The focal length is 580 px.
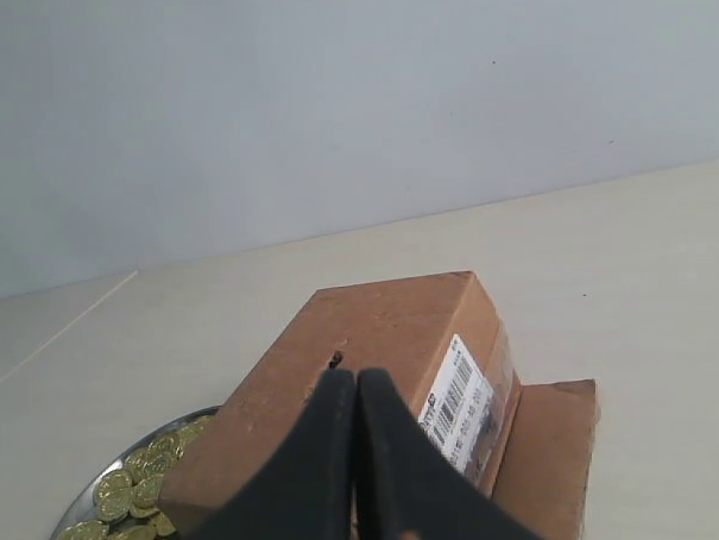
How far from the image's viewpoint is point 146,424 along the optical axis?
1.978 feet

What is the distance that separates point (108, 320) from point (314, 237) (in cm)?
35.0

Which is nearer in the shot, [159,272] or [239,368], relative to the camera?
[239,368]

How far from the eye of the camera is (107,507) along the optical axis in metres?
0.49

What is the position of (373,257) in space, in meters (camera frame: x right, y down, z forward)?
(0.018, -0.016, 0.742)

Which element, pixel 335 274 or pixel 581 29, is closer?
pixel 581 29

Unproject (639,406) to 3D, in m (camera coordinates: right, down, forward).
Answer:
(0.179, 0.087, 0.383)

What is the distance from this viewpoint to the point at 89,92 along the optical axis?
89.5cm

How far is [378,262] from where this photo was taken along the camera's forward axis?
0.72 m

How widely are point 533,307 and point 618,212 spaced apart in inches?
6.62

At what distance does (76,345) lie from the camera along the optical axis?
2.891 feet

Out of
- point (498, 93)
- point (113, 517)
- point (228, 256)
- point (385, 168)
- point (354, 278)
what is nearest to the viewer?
point (113, 517)

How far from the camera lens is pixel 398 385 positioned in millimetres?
313

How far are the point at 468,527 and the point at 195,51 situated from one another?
0.82 metres

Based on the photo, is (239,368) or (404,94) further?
(404,94)

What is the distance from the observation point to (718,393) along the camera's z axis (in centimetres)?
36.8

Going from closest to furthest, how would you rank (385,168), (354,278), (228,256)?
1. (354,278)
2. (385,168)
3. (228,256)

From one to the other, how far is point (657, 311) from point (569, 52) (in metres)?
0.30

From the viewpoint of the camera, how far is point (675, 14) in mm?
556

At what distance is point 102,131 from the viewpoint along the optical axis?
93.2cm

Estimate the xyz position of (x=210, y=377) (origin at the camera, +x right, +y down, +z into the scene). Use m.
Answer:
(-0.160, 0.116, 0.635)

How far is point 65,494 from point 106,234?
2.069 feet

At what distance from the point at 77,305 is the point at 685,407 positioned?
3.248ft
